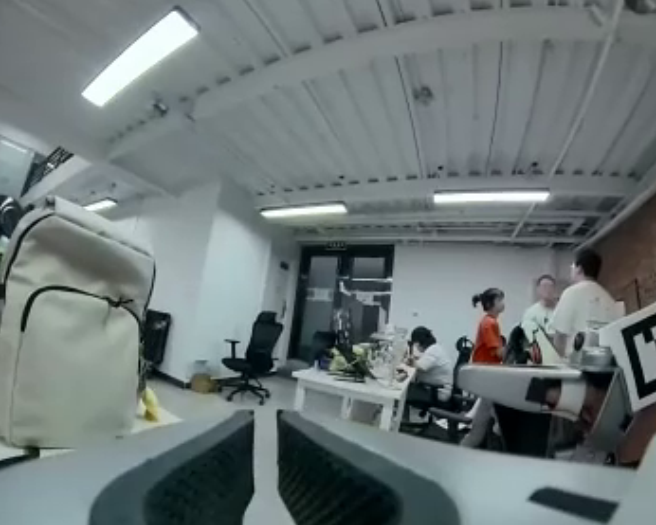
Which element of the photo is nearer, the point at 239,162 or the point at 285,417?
the point at 285,417

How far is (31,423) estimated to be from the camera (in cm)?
25.2

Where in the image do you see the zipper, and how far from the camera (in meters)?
(84, 294), 0.393 meters

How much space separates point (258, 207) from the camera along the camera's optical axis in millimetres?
4352

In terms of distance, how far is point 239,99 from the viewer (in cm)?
207.1

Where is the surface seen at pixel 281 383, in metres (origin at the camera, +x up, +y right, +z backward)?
(-1.840, -0.653, -4.071)

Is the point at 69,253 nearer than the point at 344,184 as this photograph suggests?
Yes

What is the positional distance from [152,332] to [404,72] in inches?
156.07

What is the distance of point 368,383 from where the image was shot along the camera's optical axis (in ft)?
5.129

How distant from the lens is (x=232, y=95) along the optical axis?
2.072 meters

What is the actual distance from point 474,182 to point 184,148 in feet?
11.408

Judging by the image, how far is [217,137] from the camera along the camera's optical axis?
2.872 metres

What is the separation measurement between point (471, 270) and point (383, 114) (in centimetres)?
314.5

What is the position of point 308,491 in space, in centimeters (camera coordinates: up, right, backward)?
(-7.8, -0.3, -8.1)

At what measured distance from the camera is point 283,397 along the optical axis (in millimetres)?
3482

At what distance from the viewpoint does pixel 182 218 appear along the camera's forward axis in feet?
12.245

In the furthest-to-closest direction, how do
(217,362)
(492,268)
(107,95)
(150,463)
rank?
(492,268), (217,362), (107,95), (150,463)

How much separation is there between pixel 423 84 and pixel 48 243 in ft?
8.443
